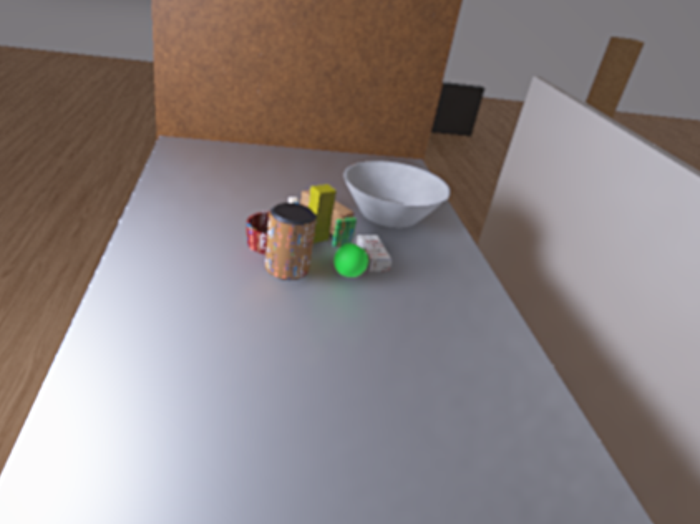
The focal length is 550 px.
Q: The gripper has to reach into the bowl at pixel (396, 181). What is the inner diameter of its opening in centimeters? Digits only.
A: 21.1
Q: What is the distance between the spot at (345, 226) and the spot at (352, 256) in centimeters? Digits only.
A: 11.4
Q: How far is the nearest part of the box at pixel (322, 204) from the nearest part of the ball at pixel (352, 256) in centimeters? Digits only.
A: 8.2
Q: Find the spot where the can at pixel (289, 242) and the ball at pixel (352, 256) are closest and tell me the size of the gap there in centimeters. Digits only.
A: 4.0
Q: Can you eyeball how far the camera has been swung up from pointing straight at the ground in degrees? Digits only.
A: 59
